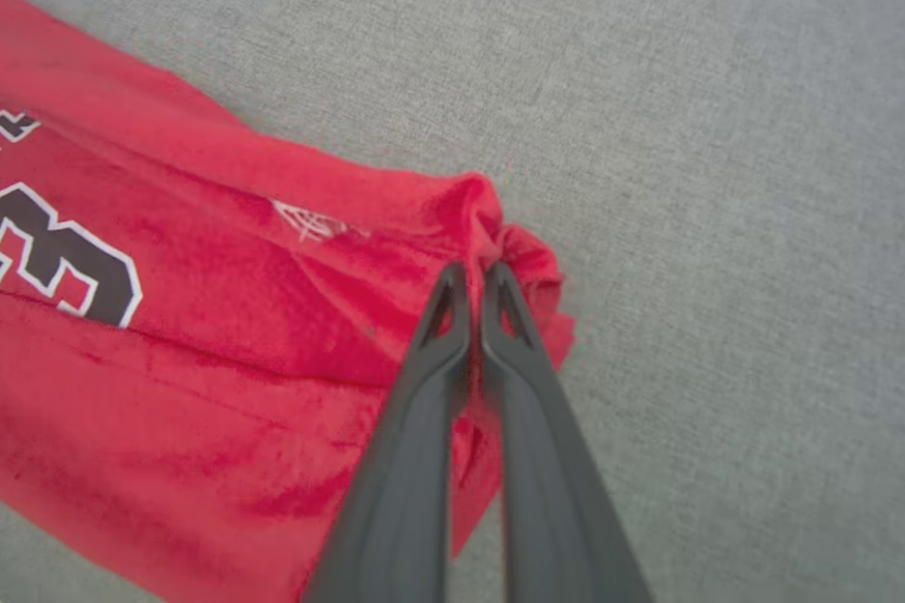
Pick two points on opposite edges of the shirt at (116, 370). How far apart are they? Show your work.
True size ~ 15.7 cm
Edges: (51, 531), (223, 108)
Size in pixels = sqrt((223 - 51)**2 + (531 - 108)**2) = 457 px
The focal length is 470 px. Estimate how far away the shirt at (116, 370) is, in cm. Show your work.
Depth = focal length * true size / size in pixels = 470 * 15.7 / 457 = 16.1 cm
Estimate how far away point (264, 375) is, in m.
0.156
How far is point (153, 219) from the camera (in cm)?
17.3
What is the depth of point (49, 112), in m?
0.182
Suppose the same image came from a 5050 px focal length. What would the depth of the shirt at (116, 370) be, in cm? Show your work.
Depth = focal length * true size / size in pixels = 5050 * 15.7 / 457 = 173.5 cm
